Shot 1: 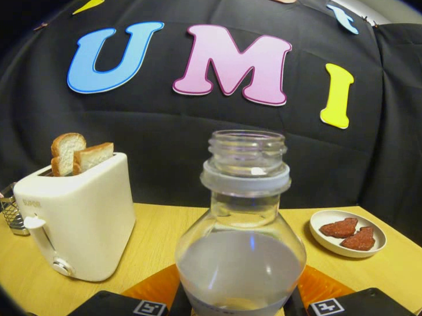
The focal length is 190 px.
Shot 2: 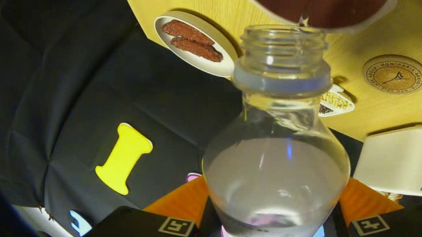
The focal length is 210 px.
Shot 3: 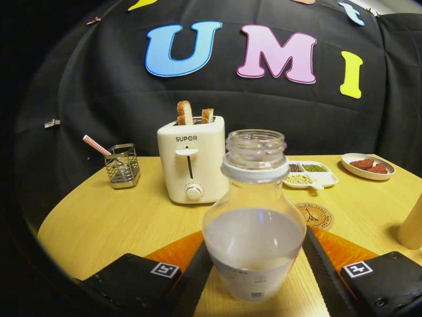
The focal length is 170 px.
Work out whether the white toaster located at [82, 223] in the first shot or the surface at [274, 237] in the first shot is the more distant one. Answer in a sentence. Seen from the camera, of the white toaster located at [82, 223] in the first shot and the surface at [274, 237] in the first shot the further one is the white toaster located at [82, 223] in the first shot.
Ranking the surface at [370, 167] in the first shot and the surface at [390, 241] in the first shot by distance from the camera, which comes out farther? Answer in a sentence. Comparing the surface at [370, 167] in the first shot with the surface at [390, 241] in the first shot, the object at greater depth is the surface at [370, 167] in the first shot.
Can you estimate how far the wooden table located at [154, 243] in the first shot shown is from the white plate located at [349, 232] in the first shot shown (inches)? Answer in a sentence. The white plate located at [349, 232] in the first shot shown and the wooden table located at [154, 243] in the first shot shown sit about 15.2 inches from each other.
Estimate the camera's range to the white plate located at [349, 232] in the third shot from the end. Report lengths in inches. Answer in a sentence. In camera coordinates, the white plate located at [349, 232] in the third shot from the end has a depth of 11.3 inches.
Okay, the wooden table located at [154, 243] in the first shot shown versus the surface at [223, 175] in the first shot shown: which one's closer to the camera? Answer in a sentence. Depth-wise, of the wooden table located at [154, 243] in the first shot shown and the surface at [223, 175] in the first shot shown, the nearer is the surface at [223, 175] in the first shot shown.
